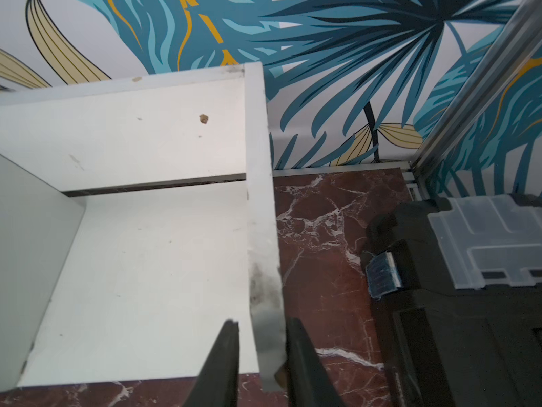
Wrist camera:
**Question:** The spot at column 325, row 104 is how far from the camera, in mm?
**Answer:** approx. 420 mm

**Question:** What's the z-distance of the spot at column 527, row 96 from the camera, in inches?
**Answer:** approx. 13.2 in

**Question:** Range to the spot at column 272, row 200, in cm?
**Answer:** approx. 8.8 cm

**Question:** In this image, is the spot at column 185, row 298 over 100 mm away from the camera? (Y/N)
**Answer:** Y

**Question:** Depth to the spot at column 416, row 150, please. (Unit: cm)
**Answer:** approx. 53.2 cm

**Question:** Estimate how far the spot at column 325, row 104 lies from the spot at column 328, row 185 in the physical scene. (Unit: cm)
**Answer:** approx. 16.6 cm

